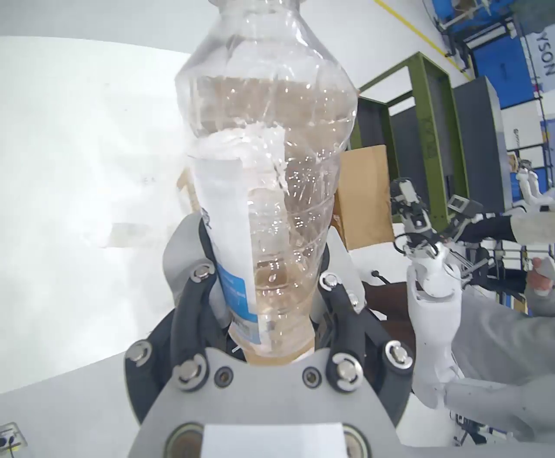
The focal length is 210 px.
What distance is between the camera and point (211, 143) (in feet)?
0.21

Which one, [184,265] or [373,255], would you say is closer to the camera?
[184,265]

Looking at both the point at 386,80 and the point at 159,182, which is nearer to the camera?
the point at 159,182

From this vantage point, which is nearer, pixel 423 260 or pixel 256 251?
pixel 256 251

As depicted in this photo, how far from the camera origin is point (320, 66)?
6.1 cm

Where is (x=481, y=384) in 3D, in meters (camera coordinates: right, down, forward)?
(0.466, 0.338, 0.401)

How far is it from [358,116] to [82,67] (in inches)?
44.62

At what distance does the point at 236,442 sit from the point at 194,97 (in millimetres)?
93

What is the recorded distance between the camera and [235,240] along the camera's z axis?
76 millimetres

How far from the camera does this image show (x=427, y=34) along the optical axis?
2.92 metres

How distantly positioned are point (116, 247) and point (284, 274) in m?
0.41

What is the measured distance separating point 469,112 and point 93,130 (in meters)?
1.68

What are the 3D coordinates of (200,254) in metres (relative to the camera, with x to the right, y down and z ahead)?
(-0.034, 0.011, 0.101)

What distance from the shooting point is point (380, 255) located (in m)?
1.91

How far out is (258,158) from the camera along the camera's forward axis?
0.209 feet

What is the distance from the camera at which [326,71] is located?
0.06 m

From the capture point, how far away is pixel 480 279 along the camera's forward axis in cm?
248.7
